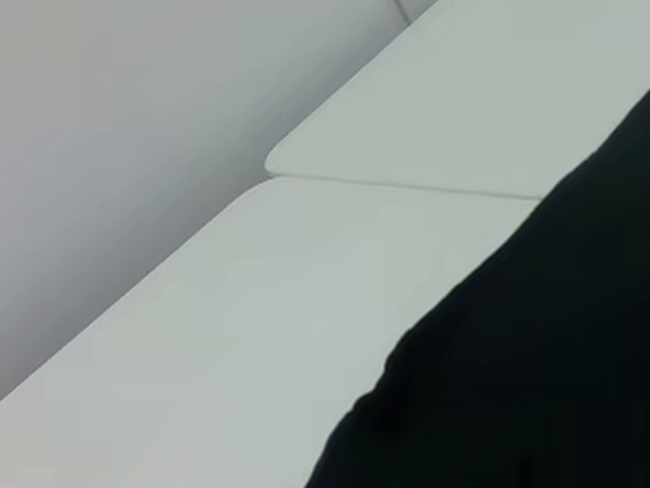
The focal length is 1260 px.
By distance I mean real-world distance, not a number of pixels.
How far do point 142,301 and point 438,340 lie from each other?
0.876 ft

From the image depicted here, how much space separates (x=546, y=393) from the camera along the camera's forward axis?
0.464 metres

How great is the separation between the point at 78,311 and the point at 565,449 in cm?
47.3

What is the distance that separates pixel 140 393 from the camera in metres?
0.655

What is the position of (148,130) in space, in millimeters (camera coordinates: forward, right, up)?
(835, -115, 75)

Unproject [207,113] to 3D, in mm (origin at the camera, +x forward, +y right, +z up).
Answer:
(852, -79, 88)

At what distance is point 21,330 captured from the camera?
0.822 meters

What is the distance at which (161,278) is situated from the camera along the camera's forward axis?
76.4 cm

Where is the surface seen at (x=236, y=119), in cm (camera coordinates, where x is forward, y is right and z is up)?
(86.4, -6.0, 8.5)

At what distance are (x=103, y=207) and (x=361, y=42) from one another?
219 millimetres

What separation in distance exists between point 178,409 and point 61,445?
0.077m

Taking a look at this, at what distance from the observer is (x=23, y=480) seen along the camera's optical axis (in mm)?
645

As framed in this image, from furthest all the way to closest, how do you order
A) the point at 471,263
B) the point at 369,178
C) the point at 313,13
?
1. the point at 313,13
2. the point at 369,178
3. the point at 471,263

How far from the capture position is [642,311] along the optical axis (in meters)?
0.471

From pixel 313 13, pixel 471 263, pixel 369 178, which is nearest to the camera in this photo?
pixel 471 263

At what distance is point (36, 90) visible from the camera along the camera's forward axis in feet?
2.607

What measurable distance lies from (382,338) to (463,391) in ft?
0.268

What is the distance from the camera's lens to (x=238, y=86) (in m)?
0.859

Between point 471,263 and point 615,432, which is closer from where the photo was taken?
point 615,432

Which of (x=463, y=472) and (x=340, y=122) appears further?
(x=340, y=122)

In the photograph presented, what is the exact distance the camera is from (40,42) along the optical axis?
0.789 metres

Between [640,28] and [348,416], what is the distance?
29.4cm

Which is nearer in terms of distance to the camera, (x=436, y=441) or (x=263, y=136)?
(x=436, y=441)
